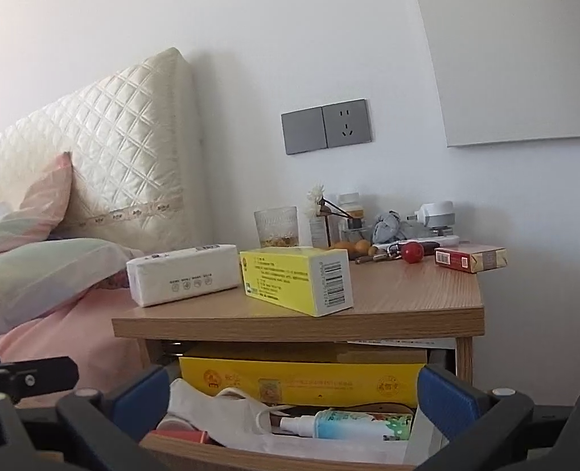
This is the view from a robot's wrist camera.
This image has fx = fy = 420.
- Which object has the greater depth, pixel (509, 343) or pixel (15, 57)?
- Pixel (15, 57).
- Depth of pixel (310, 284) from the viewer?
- 13.7 inches.
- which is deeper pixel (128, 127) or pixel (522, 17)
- Pixel (128, 127).
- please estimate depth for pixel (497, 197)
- 27.9 inches.
